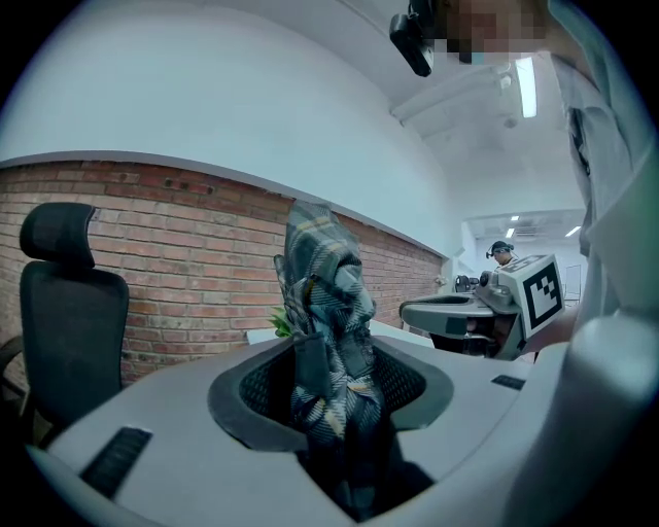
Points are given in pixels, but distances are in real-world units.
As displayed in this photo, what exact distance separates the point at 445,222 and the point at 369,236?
1848 millimetres

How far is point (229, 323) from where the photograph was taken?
628 millimetres

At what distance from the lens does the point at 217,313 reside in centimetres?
60.0

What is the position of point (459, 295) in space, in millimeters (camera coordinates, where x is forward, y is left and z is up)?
(183, -186, -48)

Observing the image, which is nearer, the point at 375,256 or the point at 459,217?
the point at 375,256

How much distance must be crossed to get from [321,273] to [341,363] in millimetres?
60

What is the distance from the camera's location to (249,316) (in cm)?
68.6

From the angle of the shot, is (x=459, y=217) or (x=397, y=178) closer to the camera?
(x=397, y=178)

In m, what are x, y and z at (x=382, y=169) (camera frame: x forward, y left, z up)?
(1.090, -0.414, 0.739)

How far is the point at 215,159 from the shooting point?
0.464 m

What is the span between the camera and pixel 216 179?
58.2cm

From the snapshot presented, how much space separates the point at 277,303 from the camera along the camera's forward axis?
0.770 metres

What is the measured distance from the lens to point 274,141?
1.964 ft

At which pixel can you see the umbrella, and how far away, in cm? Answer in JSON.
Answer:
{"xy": [323, 330], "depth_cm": 9.4}

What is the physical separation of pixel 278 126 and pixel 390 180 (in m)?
0.938

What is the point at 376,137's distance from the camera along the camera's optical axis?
1067 mm

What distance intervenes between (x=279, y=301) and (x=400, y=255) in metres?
1.235
